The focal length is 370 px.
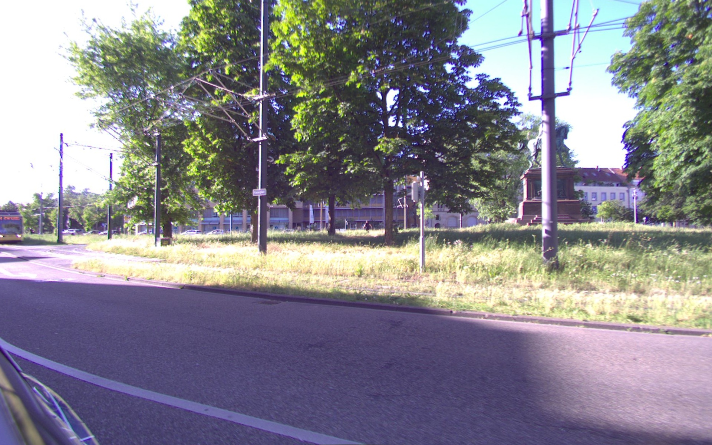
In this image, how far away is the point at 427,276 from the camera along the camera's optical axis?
441 inches

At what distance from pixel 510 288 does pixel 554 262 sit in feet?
8.36

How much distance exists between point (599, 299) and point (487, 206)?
54.0 metres

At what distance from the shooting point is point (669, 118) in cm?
1704

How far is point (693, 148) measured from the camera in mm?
16087

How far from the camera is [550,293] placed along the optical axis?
8239 millimetres

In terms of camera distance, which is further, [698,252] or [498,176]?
[498,176]

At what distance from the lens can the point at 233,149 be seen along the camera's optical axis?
72.1 feet

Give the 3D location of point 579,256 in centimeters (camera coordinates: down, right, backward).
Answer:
(97, 654, -1058)

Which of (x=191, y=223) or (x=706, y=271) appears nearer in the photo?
(x=706, y=271)

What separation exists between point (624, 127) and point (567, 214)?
1304 cm

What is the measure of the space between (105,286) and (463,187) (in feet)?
42.0

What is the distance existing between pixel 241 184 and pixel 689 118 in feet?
70.9

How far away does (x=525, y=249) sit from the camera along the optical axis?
41.2 ft

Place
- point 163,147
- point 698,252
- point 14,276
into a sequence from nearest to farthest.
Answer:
point 698,252 < point 14,276 < point 163,147

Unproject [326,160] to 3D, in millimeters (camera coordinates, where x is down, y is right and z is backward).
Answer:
(-2592, -1069, -16344)

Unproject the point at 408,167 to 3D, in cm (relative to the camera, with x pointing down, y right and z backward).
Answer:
(-204, 227, -1453)

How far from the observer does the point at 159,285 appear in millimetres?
10300

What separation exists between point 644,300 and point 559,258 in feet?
11.1

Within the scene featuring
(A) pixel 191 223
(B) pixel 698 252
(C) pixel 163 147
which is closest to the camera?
(B) pixel 698 252

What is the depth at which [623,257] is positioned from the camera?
10672 millimetres

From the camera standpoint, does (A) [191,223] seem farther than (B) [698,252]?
Yes

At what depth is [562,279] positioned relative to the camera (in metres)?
9.65
